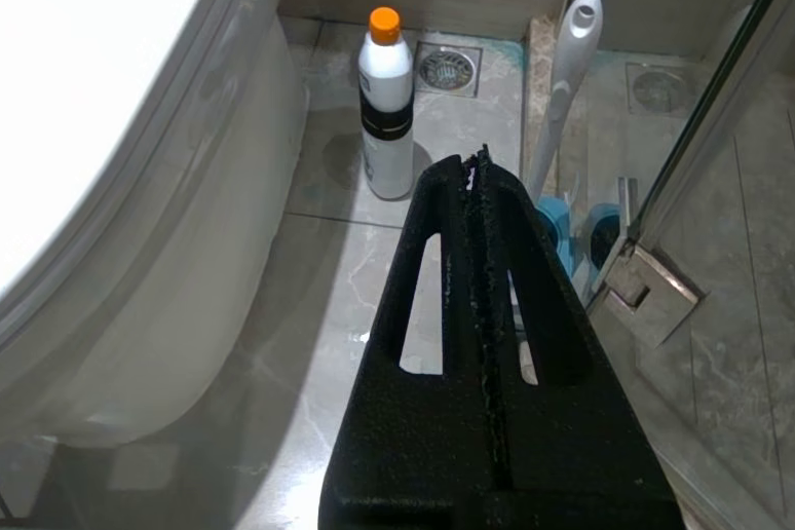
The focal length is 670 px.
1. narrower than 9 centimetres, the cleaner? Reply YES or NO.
YES.
